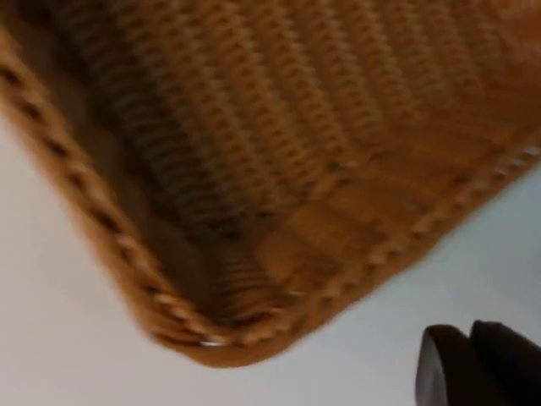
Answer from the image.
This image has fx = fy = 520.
(1) How far would I have to move to get from the surface at column 256, row 383 to the surface at column 484, row 227 in a straight line?
[A] 8.7 cm
[B] 15.5 cm
Solution: [B] 15.5 cm
(2) Work out how far the surface at column 157, row 96 is from the camera's viewpoint.
[A] 21.8 cm
[B] 13.9 cm
[C] 8.8 cm
Solution: [A] 21.8 cm
(3) Looking at this photo, is the surface at column 335, row 164 or the surface at column 484, row 227 farther from where the picture was taken?
[A] the surface at column 484, row 227
[B] the surface at column 335, row 164
Solution: [A] the surface at column 484, row 227
(4) Distance of the surface at column 36, row 233 from the lens?
[A] 43.3 cm
[B] 10.5 cm
[C] 21.3 cm
Solution: [C] 21.3 cm
(5) Which is nearer to the camera, would you say: the surface at column 35, row 216 or the surface at column 256, row 383?
[A] the surface at column 256, row 383
[B] the surface at column 35, row 216
Solution: [B] the surface at column 35, row 216
(6) Estimate the true distance between the surface at column 36, row 233 and the surface at column 184, row 386.
[A] 4.8 cm
[B] 9.3 cm
Solution: [B] 9.3 cm
